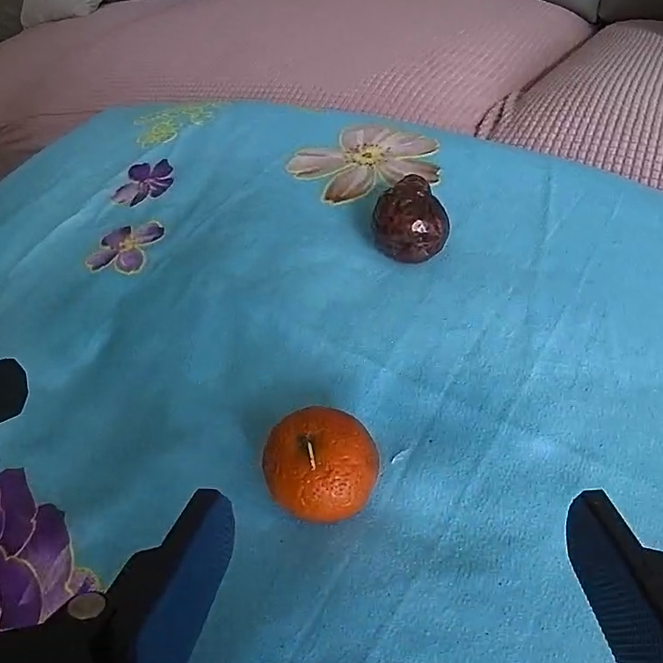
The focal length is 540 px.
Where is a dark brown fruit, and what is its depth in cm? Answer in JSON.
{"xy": [410, 220], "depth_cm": 22.1}
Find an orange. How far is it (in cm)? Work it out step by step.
Pixel: (320, 464)
Edges: (266, 437), (372, 491)
Apparent size = √((372 - 266)² + (491 - 437)²) = 119 px
Real size ≈ 3.6 cm
Depth = focal length · real size / apparent size = 540 · 3.6 / 119 = 16.3 cm
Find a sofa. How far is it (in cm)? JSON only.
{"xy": [311, 42], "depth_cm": 46.9}
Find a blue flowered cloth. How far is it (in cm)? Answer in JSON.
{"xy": [487, 385], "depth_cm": 19.3}
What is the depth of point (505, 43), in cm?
51.1
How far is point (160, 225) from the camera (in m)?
0.268
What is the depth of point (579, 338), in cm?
20.3
